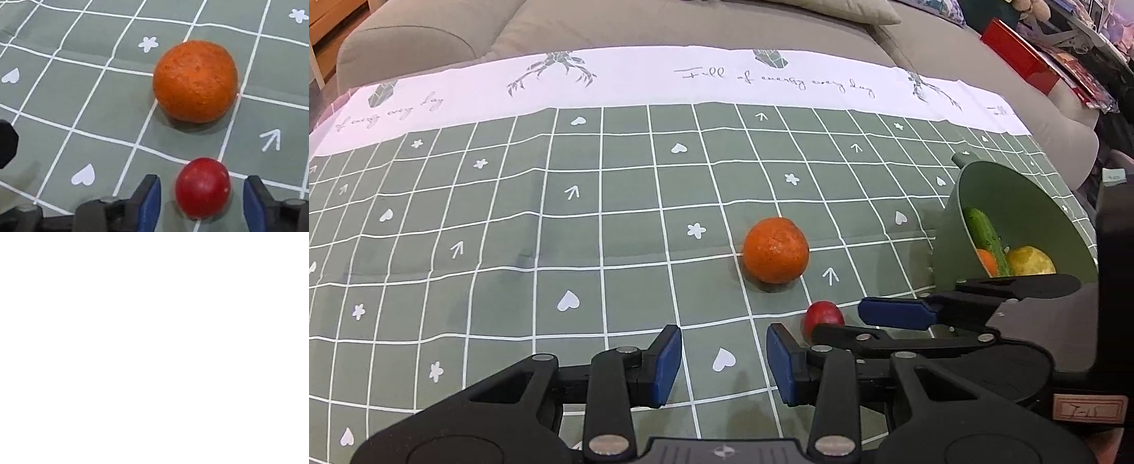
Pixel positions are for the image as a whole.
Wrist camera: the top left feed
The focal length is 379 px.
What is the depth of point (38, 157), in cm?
21.7
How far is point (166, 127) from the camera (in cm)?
22.0
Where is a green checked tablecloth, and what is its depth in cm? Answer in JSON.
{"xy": [58, 37], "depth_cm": 27.8}
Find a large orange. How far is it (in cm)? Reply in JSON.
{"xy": [195, 81], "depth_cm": 19.3}
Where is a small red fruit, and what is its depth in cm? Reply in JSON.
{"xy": [202, 193], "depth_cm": 17.4}
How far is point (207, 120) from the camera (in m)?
0.204
